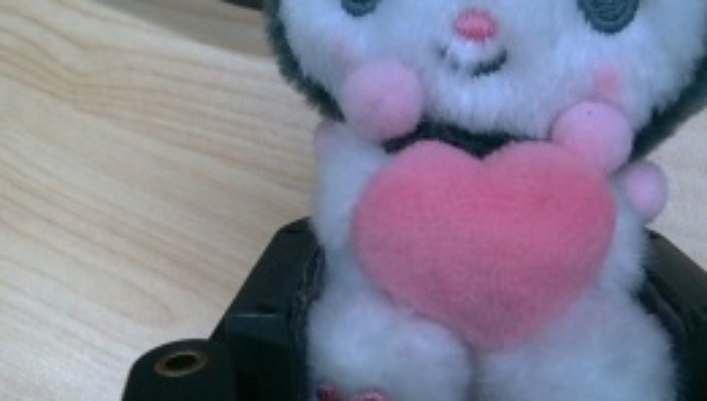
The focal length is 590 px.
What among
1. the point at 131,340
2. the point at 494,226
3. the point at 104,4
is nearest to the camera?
the point at 494,226

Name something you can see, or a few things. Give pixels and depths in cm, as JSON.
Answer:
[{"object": "plush toy", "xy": [480, 207], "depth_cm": 6.9}]

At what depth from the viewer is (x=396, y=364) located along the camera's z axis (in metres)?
0.072

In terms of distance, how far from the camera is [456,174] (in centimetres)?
7.2

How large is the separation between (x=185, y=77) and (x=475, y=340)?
0.143 m

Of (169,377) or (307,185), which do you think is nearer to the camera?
(169,377)

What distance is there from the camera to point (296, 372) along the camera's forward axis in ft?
0.251

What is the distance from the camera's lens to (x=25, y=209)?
182mm

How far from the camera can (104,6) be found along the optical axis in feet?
0.636

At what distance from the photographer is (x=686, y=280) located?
7.9 centimetres

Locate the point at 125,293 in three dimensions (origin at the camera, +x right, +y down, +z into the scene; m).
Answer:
(-0.064, 0.027, 0.174)

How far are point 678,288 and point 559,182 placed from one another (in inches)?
1.02

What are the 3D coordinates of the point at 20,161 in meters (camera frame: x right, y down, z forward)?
(-0.098, -0.011, 0.186)

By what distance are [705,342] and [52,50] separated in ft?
0.636

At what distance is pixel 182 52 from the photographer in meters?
0.188

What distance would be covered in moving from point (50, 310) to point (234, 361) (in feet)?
0.404

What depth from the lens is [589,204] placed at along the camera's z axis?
0.230 feet
